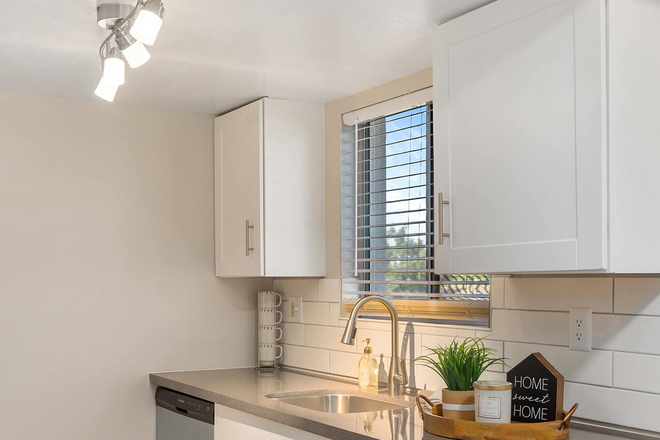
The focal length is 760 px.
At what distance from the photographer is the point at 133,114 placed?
355 centimetres

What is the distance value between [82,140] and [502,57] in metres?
1.99

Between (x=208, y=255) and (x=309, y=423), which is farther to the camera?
(x=208, y=255)

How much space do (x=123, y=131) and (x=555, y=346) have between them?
2162mm

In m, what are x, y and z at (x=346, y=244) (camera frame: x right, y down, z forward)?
(0.07, 0.11, 3.43)

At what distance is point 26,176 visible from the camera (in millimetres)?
3242

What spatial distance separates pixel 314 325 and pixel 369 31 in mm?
1534

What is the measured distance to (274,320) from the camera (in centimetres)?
376

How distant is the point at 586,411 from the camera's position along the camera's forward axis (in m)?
2.28

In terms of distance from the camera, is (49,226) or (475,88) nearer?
(475,88)

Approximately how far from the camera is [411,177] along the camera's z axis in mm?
3124

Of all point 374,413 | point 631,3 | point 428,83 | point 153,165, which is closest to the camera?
point 631,3

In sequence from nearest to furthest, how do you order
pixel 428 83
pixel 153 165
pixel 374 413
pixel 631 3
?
pixel 631 3 → pixel 374 413 → pixel 428 83 → pixel 153 165

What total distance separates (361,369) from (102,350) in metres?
1.21

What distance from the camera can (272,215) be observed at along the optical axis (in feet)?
11.1

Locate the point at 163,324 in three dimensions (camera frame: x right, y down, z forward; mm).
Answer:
(-799, 501, 3559)

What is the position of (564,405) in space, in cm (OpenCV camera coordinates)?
(71, 57, 235)

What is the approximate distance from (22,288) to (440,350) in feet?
6.18

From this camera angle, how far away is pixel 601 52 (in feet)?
6.49

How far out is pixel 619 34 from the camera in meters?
2.00

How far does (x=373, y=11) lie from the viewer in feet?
7.71

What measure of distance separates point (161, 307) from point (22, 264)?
68 cm

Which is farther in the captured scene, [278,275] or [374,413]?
[278,275]
